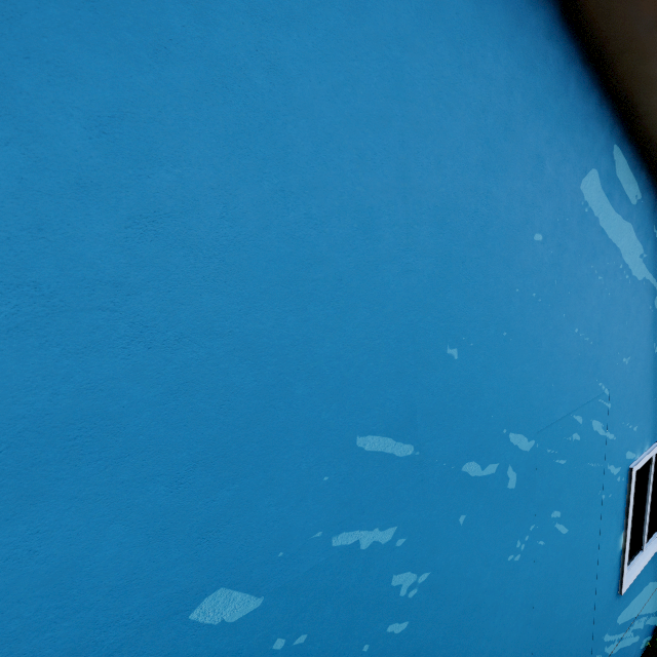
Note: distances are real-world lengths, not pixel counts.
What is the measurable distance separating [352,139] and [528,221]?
1142 mm

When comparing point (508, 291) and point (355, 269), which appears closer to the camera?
point (355, 269)

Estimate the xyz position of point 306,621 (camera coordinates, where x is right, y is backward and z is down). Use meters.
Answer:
(-0.09, -1.34, 1.20)

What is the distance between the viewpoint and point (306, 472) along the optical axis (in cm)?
125

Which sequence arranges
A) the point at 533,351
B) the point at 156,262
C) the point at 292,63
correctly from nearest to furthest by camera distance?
the point at 156,262
the point at 292,63
the point at 533,351

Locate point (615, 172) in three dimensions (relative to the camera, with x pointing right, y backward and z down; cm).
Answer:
(189, -216, -102)

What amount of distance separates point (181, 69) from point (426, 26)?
987 millimetres

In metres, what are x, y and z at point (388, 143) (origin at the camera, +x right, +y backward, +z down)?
(0.23, -1.25, -0.71)

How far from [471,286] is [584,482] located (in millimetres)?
2100

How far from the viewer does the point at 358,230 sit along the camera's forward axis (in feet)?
4.05

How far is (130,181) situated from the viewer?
866 millimetres

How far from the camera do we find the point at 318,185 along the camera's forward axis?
44.5 inches

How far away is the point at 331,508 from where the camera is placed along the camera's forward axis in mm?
1329

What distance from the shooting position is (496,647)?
2.15 metres

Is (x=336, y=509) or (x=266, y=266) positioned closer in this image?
(x=266, y=266)

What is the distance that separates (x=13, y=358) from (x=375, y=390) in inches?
44.5

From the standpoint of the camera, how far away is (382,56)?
1.19 meters

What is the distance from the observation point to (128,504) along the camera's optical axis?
37.7 inches

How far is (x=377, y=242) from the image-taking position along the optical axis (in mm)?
1282

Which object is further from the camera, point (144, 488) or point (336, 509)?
point (336, 509)

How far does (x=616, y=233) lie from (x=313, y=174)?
2.35 meters

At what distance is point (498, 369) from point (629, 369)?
1788mm

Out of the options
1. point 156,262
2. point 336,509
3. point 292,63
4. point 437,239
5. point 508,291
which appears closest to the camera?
point 156,262
